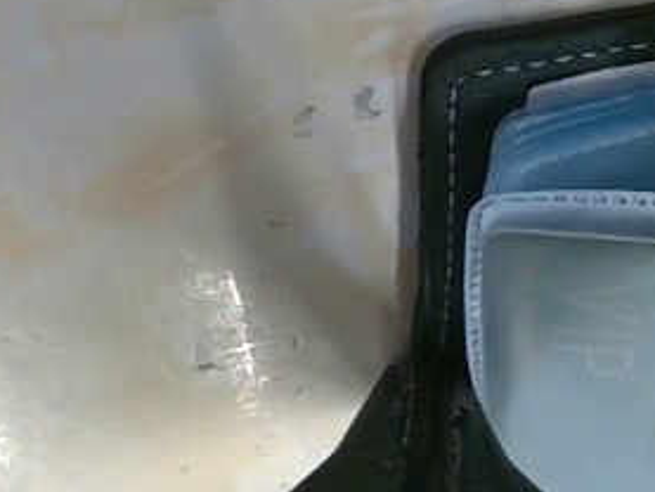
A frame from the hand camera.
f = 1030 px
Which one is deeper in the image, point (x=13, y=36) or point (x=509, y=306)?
That's point (x=509, y=306).

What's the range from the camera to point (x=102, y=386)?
Maybe 13.4 centimeters.

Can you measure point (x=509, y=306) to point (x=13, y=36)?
That's roughly 6.5 centimeters.

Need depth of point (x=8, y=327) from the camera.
Depth: 12.2 centimeters.

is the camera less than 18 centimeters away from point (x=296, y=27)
yes

